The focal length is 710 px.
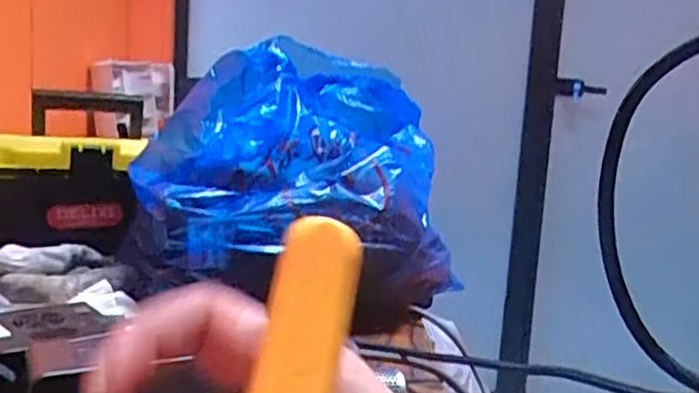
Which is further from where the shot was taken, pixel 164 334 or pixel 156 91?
pixel 156 91

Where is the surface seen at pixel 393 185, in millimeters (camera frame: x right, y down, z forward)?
(37, -9, 601)

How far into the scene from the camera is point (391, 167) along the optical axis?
24.04 inches

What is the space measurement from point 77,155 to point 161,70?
2.294ft

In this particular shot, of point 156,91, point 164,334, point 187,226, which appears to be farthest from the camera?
point 156,91

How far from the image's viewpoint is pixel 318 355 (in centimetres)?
16.2

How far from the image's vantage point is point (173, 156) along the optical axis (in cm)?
64.3

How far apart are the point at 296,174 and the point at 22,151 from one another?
303mm

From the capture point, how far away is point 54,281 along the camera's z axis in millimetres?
593

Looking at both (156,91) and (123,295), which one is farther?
(156,91)

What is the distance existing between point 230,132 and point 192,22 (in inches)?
37.06

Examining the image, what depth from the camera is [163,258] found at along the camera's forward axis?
589 mm

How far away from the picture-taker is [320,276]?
17.0 centimetres

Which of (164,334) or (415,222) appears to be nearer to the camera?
(164,334)

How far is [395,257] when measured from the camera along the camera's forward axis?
1.993 ft

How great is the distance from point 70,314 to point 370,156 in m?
0.274

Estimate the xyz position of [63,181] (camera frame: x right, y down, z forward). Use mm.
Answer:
(-298, -16, 737)

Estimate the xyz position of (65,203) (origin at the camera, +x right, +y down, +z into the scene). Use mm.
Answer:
(-298, 8, 745)

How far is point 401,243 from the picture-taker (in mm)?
599

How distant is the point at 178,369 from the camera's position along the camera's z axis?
0.552 ft

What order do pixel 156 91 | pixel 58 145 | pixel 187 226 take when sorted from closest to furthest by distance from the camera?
pixel 187 226
pixel 58 145
pixel 156 91

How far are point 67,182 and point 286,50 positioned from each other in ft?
0.903

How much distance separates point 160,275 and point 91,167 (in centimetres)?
19.8
